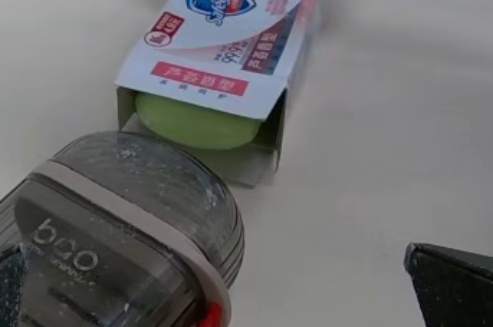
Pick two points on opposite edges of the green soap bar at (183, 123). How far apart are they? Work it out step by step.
Real span: about 4.4 cm
Endpoints: (138, 112), (251, 140)
Span in the image = sqrt((251 - 138)^2 + (140 - 112)^2) = 116 px
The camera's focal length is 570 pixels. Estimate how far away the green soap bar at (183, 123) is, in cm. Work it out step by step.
Distance from the camera = focal length * real span / span in the image = 570 * 4.4 / 116 = 21.6 cm
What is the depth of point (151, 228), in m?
0.15
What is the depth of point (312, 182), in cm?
21.4
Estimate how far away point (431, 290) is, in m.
0.09
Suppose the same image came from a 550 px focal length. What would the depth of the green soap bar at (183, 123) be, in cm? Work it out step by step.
Distance from the camera = focal length * real span / span in the image = 550 * 4.4 / 116 = 20.9 cm
